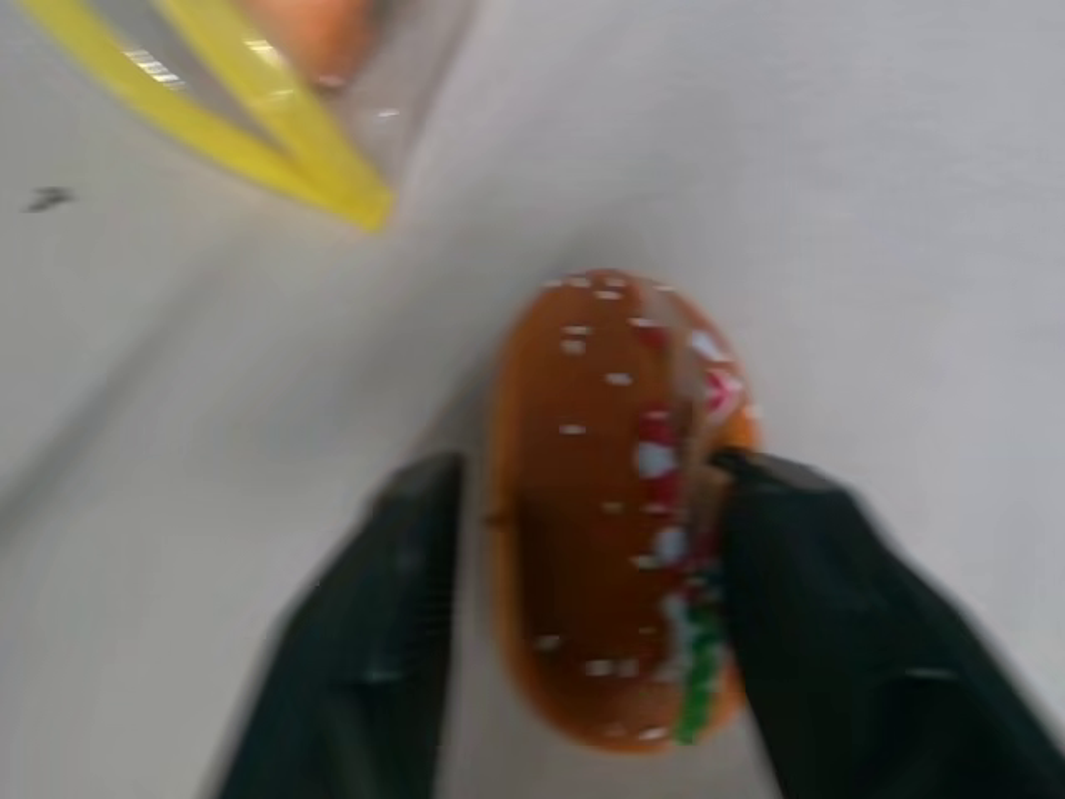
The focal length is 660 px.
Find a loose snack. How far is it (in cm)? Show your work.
Pixel: (613, 500)
Opposite edges: (608, 750), (630, 273)
Span in pixels = sqrt((630 - 608)**2 + (750 - 273)**2) = 478 px
Real span ~ 7.2 cm
Distance from the camera = focal length * real span / span in pixels = 660 * 7.2 / 478 = 9.9 cm
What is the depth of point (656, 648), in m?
0.088
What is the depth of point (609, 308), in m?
0.103
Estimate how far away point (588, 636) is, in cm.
8.9
